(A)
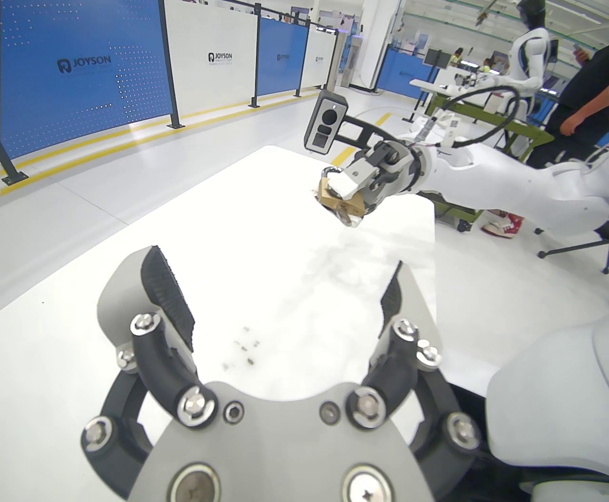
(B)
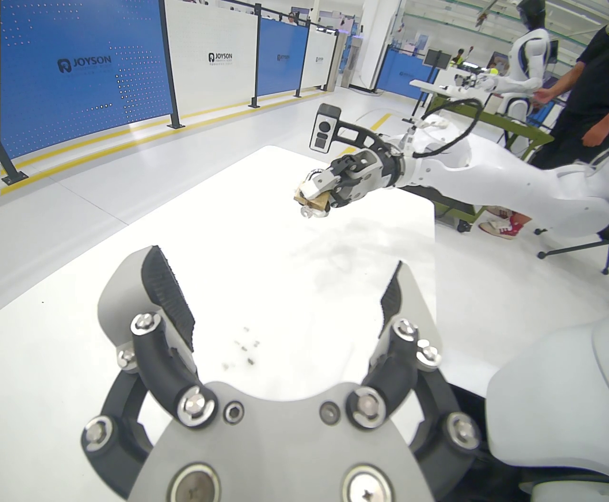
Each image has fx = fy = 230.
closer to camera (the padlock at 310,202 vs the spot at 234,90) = The padlock at 310,202.
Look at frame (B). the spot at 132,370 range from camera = 2.9 inches.
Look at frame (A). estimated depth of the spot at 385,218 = 23.3 inches.
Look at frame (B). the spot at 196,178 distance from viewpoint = 69.2 inches.
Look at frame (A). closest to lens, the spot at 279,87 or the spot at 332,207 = The spot at 332,207.
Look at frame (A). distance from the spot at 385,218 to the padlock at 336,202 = 17.4 inches.
